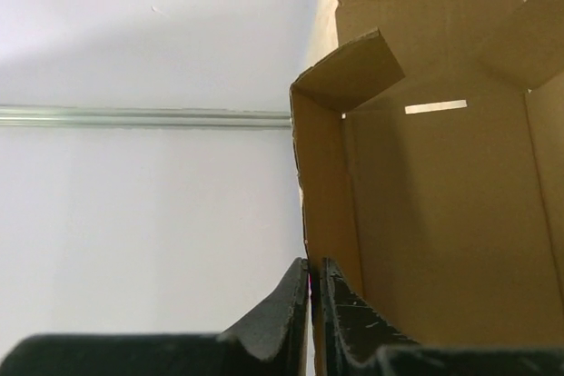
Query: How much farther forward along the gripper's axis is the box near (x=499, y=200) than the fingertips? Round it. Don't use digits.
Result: Five centimetres.
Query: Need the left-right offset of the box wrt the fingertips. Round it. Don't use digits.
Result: Nine centimetres right.
